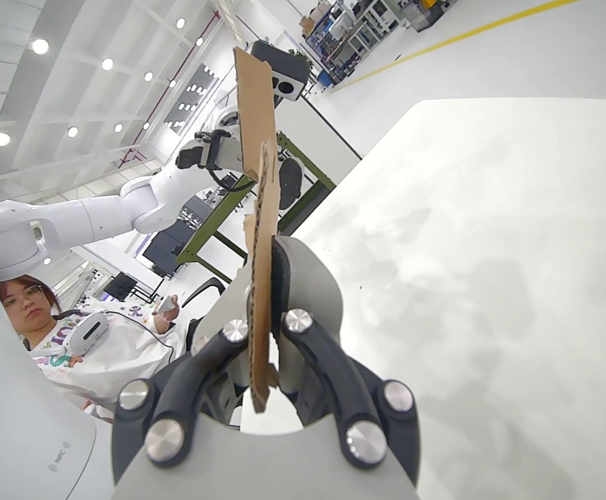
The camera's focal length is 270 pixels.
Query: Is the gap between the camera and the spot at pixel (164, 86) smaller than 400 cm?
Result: No
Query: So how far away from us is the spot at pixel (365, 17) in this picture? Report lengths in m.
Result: 3.348 m
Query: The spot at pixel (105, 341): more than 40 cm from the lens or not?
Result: Yes
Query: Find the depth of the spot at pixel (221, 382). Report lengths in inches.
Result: 3.0 in
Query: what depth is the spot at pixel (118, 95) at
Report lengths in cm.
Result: 505.1 cm
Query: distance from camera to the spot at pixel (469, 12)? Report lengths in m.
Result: 2.061 m
